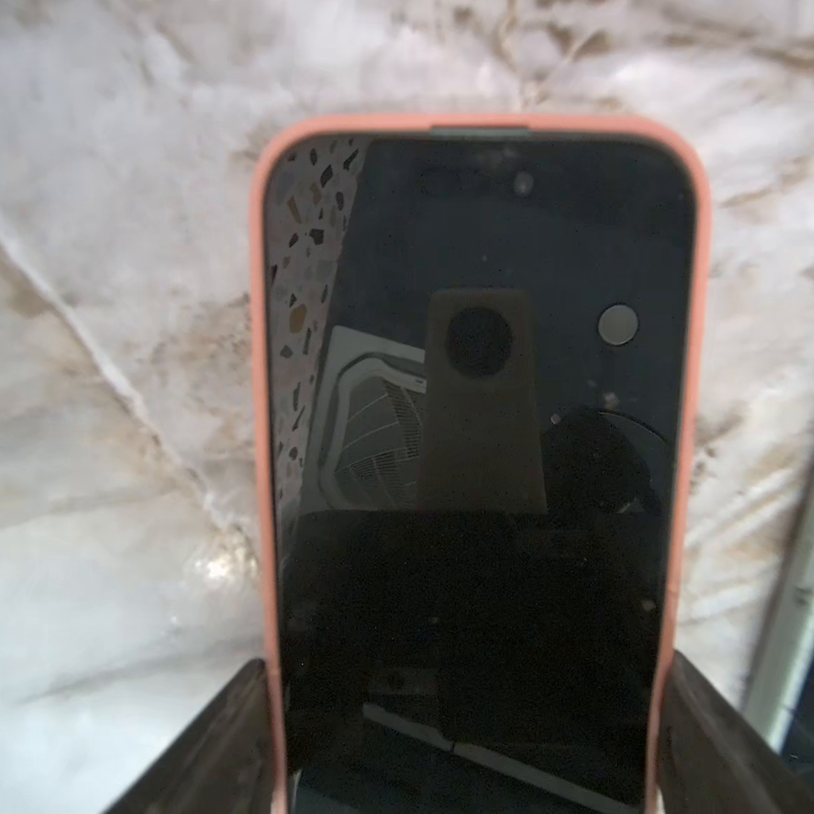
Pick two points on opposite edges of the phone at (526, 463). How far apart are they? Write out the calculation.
True span ≈ 7.0 cm
Endpoints: (257, 463), (689, 463)
Apparent span = 689 - 257 = 432 px
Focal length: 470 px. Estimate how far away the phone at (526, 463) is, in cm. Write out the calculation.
Distance from the camera = focal length × true span / apparent span = 470 × 7.0 / 432 = 7.6 cm
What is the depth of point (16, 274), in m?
0.087
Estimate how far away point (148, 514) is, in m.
0.096
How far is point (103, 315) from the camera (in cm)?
9.0
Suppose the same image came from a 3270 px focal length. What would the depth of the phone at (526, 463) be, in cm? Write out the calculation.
Distance from the camera = focal length × true span / apparent span = 3270 × 7.0 / 432 = 53.0 cm
